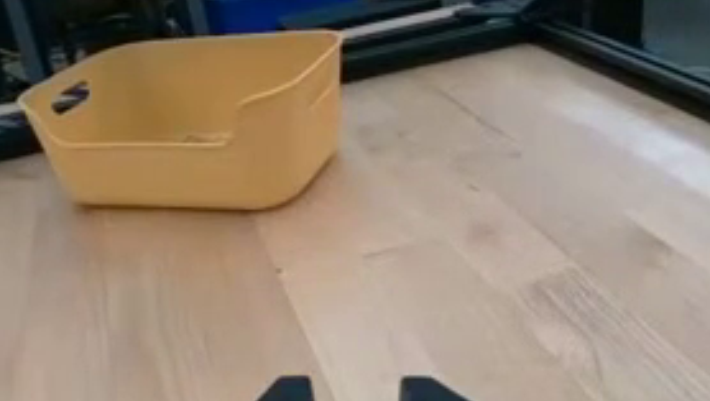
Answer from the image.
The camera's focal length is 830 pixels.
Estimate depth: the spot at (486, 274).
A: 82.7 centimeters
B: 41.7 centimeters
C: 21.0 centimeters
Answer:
B
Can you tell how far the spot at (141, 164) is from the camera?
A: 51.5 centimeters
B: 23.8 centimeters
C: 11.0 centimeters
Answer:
A
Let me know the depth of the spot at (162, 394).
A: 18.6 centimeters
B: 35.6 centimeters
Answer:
B
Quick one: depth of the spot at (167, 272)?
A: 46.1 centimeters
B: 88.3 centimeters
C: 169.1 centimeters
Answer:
A
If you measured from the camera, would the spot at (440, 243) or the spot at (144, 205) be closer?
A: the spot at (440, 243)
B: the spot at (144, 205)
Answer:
A
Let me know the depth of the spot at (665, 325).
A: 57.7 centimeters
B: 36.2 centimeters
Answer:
B
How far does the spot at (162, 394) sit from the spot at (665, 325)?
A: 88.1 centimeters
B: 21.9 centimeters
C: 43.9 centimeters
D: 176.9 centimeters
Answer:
B
